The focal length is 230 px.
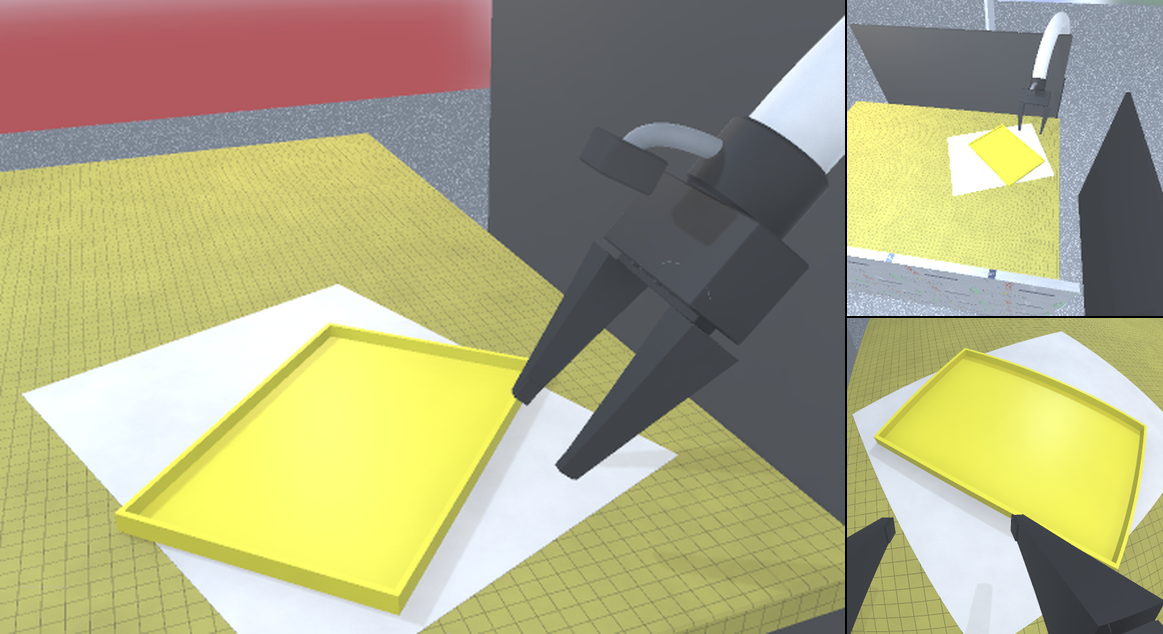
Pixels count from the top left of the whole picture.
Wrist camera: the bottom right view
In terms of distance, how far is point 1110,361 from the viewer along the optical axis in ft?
1.227

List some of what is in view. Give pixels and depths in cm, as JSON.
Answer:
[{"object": "tray", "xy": [1026, 449], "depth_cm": 25.6}]

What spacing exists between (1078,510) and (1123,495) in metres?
0.064

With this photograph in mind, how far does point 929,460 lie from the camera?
23.8cm

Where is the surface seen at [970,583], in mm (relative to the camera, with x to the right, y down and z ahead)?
(-28, 97, 190)

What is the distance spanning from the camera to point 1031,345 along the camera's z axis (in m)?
0.366

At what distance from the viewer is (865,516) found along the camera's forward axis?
0.205 m

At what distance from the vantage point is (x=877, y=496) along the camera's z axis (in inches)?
8.53

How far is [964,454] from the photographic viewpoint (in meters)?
0.246

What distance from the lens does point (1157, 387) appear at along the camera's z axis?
0.362 meters

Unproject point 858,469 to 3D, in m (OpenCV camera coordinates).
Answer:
(-0.170, -0.007, 0.228)

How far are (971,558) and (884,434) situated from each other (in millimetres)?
175

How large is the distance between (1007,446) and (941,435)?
0.077 meters

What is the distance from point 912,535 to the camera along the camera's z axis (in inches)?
7.98
